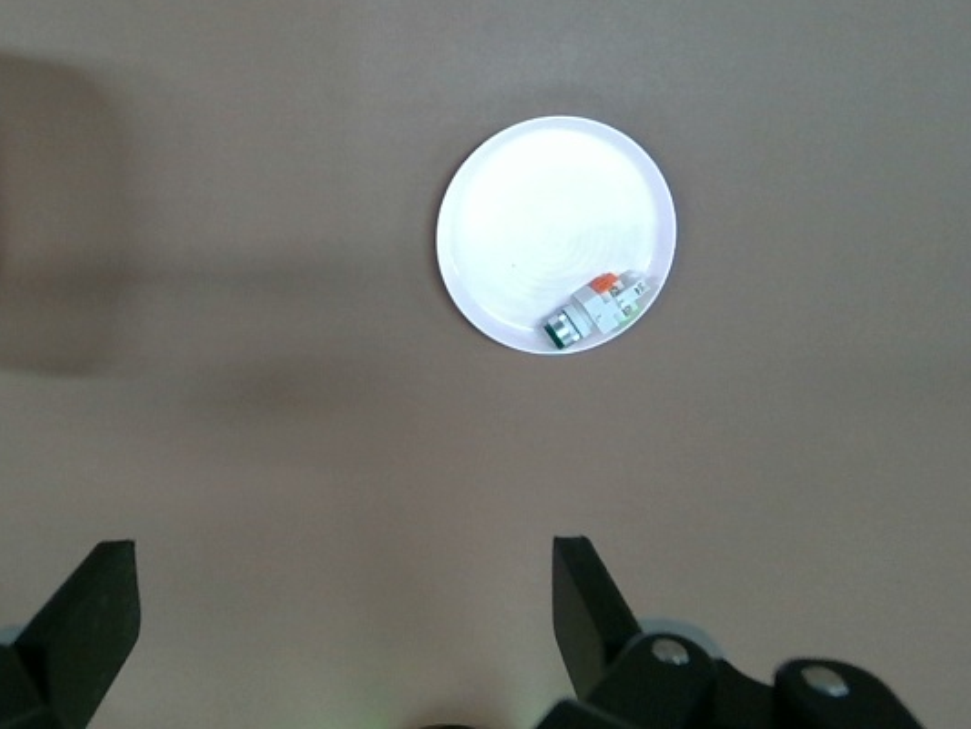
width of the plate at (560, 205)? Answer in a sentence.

Width-wise, the plate at (560, 205) comes in at 18.8 centimeters.

